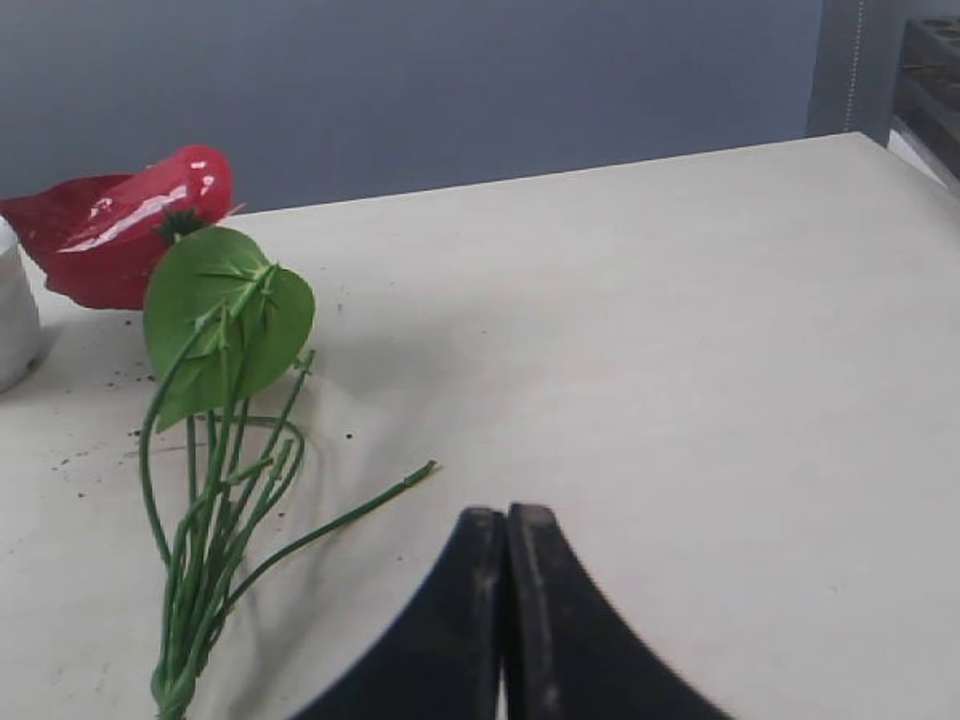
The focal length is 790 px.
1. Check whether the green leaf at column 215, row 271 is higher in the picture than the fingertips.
Yes.
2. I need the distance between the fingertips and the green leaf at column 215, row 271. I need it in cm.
30.3 cm in a straight line.
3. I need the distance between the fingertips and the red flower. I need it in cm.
40.4 cm in a straight line.
